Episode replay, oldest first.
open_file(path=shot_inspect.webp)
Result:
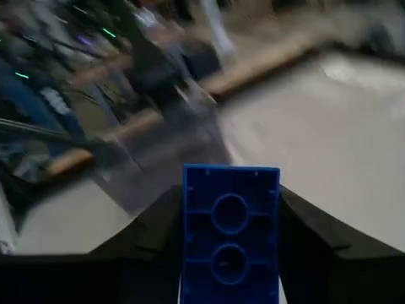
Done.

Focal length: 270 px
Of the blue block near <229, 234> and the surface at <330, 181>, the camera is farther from the surface at <330, 181>.
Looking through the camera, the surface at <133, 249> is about 0.06 m away.
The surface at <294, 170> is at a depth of 0.36 m.
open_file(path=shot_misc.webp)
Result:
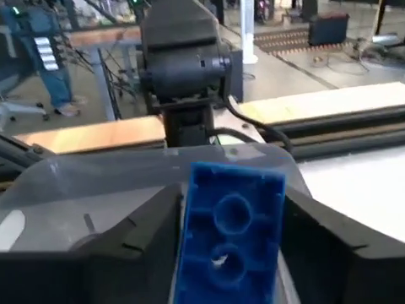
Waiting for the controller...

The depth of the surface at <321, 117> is 0.37 m.
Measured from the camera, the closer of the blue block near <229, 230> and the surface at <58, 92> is the blue block near <229, 230>.
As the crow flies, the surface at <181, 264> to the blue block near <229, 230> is 0.02 m.
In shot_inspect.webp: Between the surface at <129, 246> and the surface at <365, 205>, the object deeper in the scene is the surface at <365, 205>.
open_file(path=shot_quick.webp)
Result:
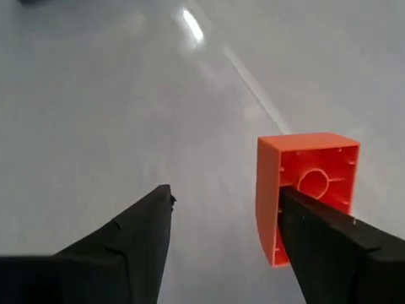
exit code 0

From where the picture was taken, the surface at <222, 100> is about 0.19 m away.
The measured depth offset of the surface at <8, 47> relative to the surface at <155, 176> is 0.10 m.
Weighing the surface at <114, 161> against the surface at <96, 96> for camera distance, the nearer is the surface at <114, 161>.
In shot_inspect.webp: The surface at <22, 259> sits 0.03 m from the camera.
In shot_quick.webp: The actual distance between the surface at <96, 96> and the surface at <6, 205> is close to 0.11 m.
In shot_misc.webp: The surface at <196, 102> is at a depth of 0.26 m.
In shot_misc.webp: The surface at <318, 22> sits 3.11 m from the camera.
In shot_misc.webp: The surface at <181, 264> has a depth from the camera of 0.09 m.
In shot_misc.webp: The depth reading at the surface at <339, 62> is 2.81 m.
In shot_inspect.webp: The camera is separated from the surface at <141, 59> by 0.50 m.
